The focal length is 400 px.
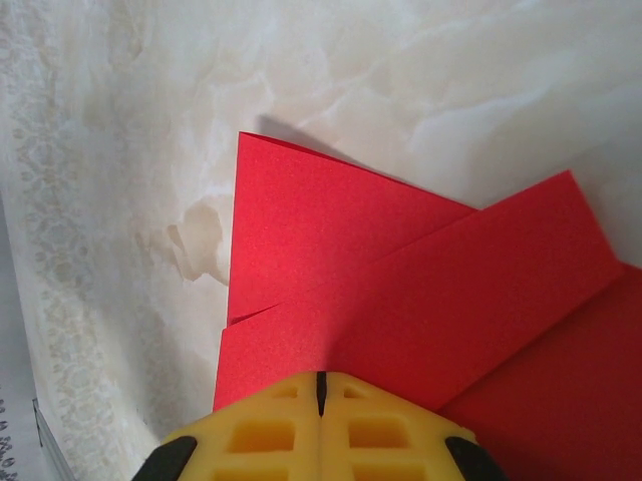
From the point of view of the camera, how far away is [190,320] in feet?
0.484

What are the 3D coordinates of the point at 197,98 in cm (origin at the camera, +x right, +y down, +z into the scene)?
(-3.8, -4.5, 12.0)

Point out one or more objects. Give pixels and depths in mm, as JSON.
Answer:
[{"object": "paper", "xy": [400, 291], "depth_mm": 72}]

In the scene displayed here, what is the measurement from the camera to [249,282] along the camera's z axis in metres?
0.108

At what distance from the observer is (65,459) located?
43.9 centimetres

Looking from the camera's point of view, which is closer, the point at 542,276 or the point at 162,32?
the point at 542,276

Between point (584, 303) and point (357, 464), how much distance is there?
0.128ft

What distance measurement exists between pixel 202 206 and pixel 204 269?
21 millimetres

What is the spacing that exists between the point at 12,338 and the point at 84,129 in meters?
0.514

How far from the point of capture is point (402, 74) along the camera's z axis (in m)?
0.069

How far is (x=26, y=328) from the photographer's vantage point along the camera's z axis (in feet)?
1.698

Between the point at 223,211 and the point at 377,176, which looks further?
the point at 223,211

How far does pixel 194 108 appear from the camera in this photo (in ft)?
0.401

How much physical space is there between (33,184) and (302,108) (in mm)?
344

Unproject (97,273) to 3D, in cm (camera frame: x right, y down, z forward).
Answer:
(-13.1, 1.7, 22.9)

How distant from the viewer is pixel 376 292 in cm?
7.6

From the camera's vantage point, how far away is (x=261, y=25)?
0.094 meters

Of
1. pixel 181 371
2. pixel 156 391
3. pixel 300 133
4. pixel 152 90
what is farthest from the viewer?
pixel 156 391
